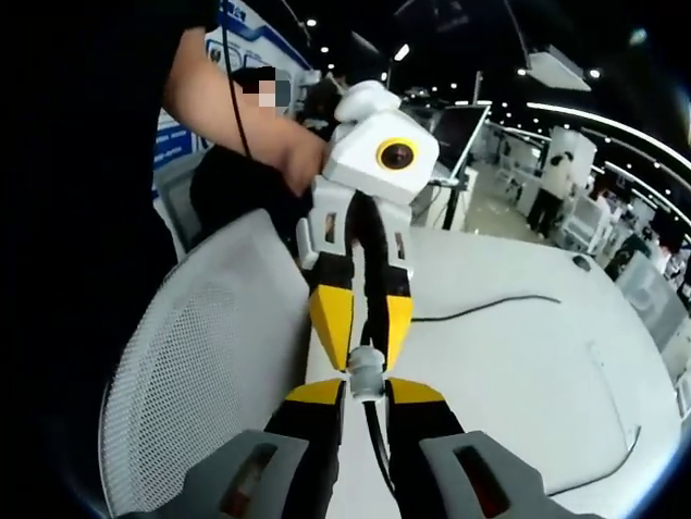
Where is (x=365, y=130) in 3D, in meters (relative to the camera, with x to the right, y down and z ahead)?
(0.012, -0.085, 0.133)

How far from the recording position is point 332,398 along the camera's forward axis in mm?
79

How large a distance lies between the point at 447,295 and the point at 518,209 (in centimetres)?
398.1

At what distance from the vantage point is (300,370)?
0.932 feet

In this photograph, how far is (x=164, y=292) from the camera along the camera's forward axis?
165 millimetres

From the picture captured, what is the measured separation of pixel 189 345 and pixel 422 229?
59.8cm

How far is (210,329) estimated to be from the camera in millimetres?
205

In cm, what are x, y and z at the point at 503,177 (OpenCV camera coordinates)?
(302.2, -162.2, 349.0)

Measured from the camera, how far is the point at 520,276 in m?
0.454

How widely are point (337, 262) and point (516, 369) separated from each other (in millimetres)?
334

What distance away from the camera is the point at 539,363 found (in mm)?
253

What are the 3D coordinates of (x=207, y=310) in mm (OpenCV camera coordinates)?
(-148, 53, 209)

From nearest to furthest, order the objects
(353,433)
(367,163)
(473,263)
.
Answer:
1. (367,163)
2. (353,433)
3. (473,263)

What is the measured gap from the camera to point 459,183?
0.658 m

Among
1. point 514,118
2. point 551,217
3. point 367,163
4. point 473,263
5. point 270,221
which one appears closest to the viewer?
point 367,163

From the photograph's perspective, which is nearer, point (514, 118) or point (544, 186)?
point (544, 186)

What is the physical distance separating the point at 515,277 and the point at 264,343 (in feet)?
1.809

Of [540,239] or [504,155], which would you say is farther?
[504,155]

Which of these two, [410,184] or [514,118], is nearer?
[410,184]

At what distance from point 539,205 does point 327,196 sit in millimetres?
3663

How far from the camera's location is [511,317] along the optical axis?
34.6cm

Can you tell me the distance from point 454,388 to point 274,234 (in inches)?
13.34

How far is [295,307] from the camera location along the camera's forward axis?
1.152 ft
